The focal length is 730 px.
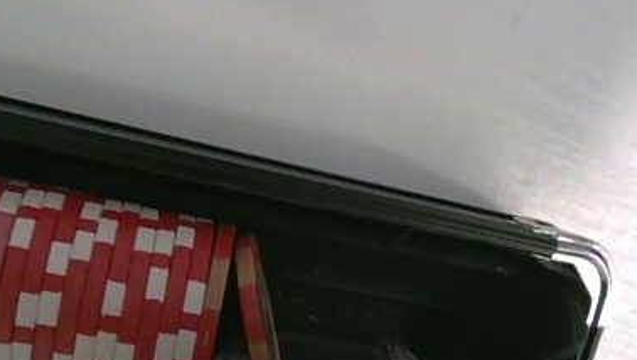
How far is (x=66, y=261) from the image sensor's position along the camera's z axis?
0.121m

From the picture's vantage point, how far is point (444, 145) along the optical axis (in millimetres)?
180

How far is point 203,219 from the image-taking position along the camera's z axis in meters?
0.139

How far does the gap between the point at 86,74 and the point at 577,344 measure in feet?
0.399

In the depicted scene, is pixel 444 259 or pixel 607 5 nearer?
pixel 444 259

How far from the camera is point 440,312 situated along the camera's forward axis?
0.553ft

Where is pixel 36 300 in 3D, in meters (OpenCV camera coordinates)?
(-0.047, 0.020, 0.118)

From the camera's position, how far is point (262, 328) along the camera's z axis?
13.2 cm

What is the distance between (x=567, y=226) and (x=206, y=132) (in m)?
0.097

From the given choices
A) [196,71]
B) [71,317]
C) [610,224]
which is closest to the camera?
[71,317]

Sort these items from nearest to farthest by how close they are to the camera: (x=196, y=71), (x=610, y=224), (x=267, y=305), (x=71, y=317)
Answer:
(x=71, y=317) < (x=267, y=305) < (x=196, y=71) < (x=610, y=224)

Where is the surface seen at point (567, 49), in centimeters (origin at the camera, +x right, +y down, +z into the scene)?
(6.1, -3.2, 18.2)

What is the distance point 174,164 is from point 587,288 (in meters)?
0.091

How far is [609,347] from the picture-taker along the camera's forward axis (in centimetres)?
20.0

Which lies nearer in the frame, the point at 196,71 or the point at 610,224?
the point at 196,71

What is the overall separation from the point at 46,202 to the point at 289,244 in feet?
0.168

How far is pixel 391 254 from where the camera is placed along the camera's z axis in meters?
0.155

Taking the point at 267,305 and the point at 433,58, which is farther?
the point at 433,58

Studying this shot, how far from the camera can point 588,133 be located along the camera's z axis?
187mm

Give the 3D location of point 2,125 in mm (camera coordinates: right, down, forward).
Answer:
(-53, -9, 124)

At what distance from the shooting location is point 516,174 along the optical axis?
185mm

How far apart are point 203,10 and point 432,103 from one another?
0.057 meters

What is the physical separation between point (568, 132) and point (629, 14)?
32 millimetres
